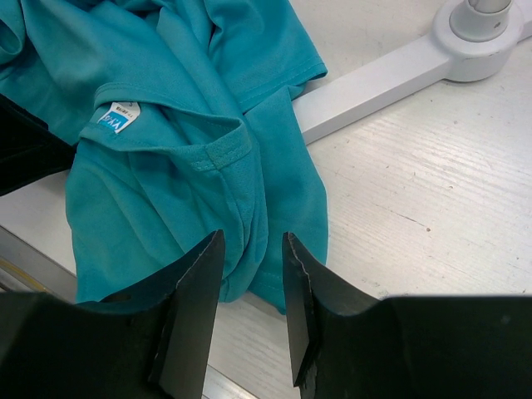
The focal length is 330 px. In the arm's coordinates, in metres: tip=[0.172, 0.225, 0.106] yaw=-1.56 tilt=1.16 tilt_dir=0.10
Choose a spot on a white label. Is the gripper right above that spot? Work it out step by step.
White label: pixel (120, 115)
Spot straight below the gripper: (276, 257)
Gap right in the picture ≈ -0.102 m
Gap up in the picture ≈ 0.092 m
Picture right, in the arm's axes = (cos(yaw), sin(yaw)) = (cos(-1.56), sin(-1.56)) = (0.011, -1.000)
Picture up, in the arm's axes = (-sin(yaw), cos(yaw)) = (1.000, 0.011)
Move = gap right × picture right + gap up × picture up = -0.102 × (0.011, -1.000) + 0.092 × (1.000, 0.011) = (0.091, 0.103) m
Goal = tip + move = (0.172, 0.225) + (0.091, 0.103) = (0.263, 0.328) m
Distance to move = √(0.091² + 0.103²) = 0.137 m
Lined up (within 0.02 m)? 0.137 ≥ 0.02, so no
